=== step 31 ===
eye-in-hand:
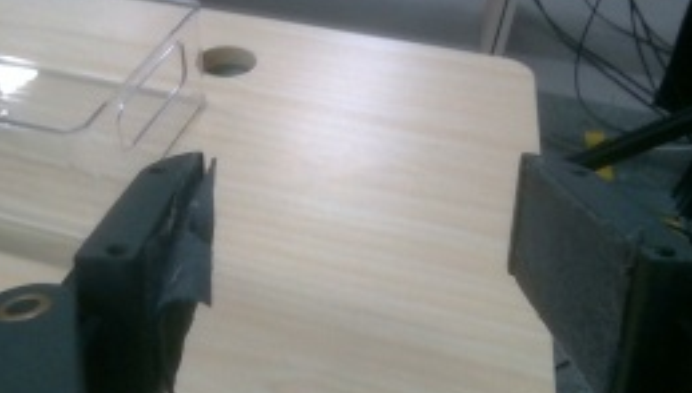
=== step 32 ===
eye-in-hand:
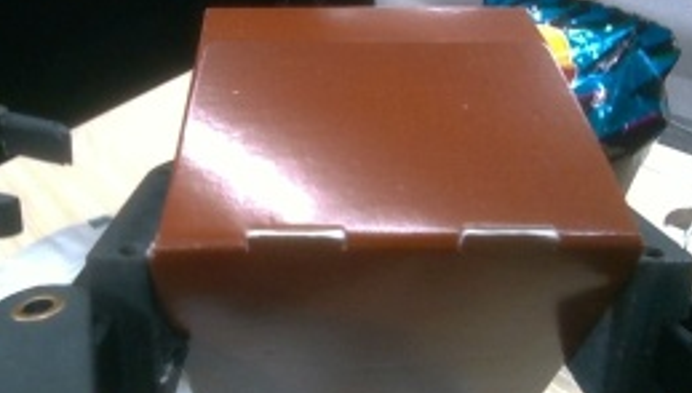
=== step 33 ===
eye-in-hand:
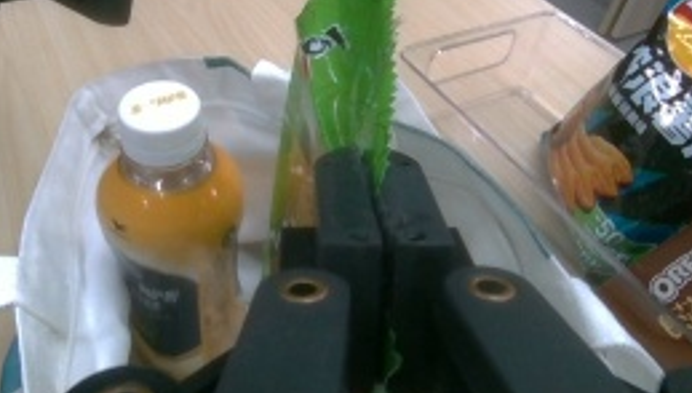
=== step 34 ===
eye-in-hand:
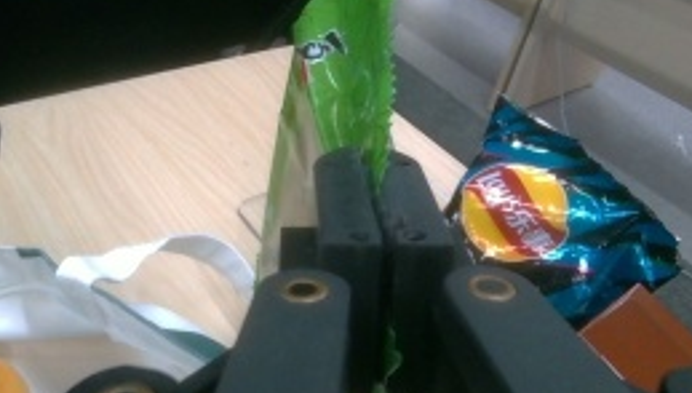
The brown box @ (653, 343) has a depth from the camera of 22.4 centimeters.
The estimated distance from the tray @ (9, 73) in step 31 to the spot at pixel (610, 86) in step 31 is 167.4 centimeters.
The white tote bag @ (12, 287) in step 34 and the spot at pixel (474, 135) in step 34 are 157.9 centimeters apart.
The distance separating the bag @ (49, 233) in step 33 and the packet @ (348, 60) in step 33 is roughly 18.4 centimeters.
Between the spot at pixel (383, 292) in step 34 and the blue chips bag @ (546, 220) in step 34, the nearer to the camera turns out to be the spot at pixel (383, 292) in step 34.
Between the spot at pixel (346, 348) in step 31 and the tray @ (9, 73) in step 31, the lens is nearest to the spot at pixel (346, 348) in step 31.
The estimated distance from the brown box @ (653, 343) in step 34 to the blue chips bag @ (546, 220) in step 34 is 10.1 centimeters.
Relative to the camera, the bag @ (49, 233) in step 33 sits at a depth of 24.5 centimeters.
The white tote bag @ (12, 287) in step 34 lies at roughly 31.3 centimeters from the camera.
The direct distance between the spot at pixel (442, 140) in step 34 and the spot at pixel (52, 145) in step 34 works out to 131.7 centimeters.
